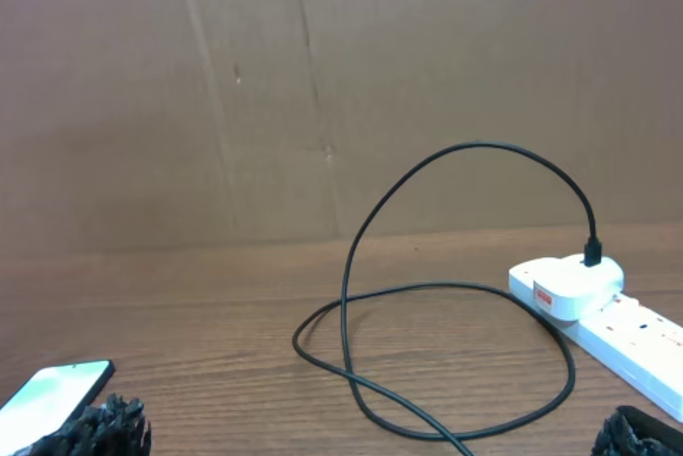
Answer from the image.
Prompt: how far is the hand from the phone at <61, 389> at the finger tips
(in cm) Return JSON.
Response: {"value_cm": 43.0}

